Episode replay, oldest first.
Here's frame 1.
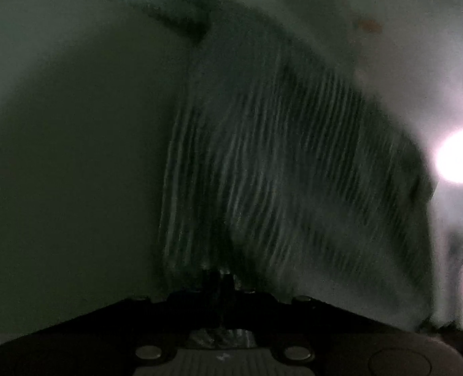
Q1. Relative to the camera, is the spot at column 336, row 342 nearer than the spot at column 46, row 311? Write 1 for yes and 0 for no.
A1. 1

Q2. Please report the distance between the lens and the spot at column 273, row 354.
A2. 5.7cm

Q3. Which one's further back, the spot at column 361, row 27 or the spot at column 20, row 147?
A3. the spot at column 361, row 27

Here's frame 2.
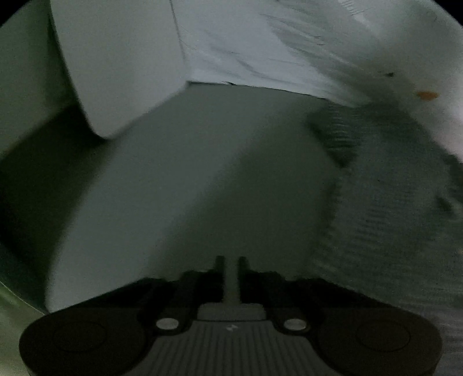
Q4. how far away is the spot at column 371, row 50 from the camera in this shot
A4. 31.6cm

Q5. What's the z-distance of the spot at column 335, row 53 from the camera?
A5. 37.4cm

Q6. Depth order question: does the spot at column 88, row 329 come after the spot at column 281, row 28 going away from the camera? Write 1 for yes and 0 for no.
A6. 0

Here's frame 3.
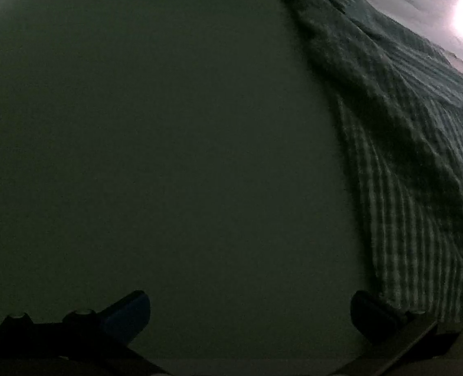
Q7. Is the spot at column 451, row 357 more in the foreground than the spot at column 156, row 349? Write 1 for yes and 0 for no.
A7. 1

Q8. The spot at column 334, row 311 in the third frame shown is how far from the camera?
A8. 19.5cm

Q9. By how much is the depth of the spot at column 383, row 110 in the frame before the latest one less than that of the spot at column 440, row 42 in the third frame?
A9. 18.3cm

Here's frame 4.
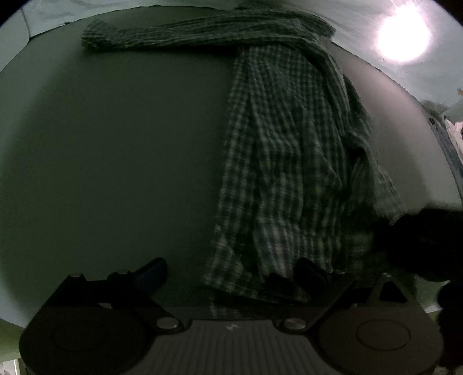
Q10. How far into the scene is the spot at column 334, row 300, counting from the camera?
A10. 7.2cm

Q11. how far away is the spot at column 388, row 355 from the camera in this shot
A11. 3.7cm

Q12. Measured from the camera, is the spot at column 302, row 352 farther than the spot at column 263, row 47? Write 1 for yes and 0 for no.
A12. 0

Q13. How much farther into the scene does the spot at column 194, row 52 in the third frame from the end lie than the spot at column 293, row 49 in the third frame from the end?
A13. 7.4cm

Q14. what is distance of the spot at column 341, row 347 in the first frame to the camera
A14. 5.6cm

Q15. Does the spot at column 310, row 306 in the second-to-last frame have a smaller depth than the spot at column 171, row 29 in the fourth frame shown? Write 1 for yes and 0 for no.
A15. 1

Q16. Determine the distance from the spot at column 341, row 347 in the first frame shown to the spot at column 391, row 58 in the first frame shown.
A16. 55.0cm

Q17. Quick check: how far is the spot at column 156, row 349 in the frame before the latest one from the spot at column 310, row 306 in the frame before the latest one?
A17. 10.7cm

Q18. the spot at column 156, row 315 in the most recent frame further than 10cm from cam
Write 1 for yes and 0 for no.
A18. 0

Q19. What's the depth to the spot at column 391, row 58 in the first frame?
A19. 39.3cm

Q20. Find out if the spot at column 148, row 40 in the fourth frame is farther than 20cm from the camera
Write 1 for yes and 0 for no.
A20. 1

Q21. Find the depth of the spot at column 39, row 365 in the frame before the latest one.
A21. 5.6cm

